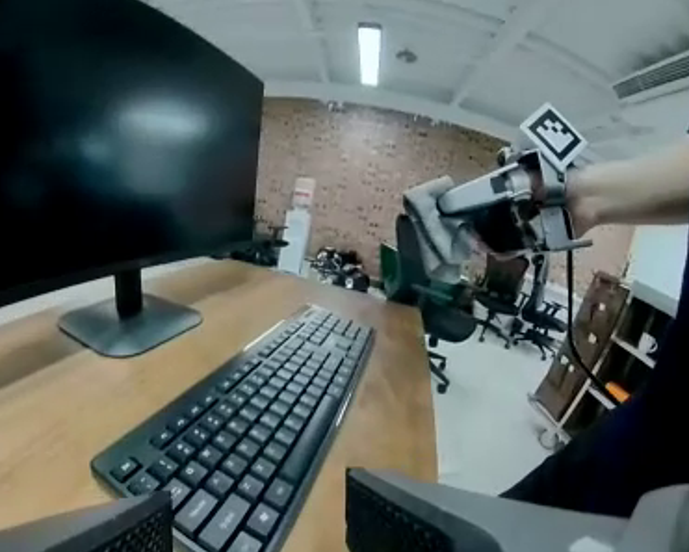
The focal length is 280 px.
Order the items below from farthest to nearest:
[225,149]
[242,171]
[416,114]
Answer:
[416,114]
[242,171]
[225,149]

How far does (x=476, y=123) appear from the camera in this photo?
13.374ft

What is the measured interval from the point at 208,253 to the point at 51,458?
401 mm

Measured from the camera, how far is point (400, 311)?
716 mm

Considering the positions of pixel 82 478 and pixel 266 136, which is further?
pixel 266 136

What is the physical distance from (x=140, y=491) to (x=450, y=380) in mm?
2317

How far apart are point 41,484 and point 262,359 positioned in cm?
25.2

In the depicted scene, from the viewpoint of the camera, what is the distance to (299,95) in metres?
4.06

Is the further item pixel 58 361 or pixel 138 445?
pixel 58 361

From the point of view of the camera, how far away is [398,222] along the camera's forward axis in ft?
6.36

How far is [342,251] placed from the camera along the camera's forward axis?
425.2 cm

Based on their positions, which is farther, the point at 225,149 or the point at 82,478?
the point at 225,149

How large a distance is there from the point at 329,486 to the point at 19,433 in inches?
10.89

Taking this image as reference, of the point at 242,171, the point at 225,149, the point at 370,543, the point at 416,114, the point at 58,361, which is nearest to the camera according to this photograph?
the point at 370,543

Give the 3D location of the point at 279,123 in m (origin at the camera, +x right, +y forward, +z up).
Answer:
(-0.864, 4.139, 2.362)

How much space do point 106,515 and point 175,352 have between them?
0.29 meters

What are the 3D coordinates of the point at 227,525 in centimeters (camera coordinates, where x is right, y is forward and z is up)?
(-6.0, 11.2, -14.5)

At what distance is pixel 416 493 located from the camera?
0.262ft

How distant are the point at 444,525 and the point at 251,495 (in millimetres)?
136

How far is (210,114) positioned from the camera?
40.3 centimetres

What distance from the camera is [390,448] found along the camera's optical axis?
0.810 ft

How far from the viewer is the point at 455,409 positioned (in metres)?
1.72

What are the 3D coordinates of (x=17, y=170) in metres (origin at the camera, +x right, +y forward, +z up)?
(-0.270, 0.141, 0.119)
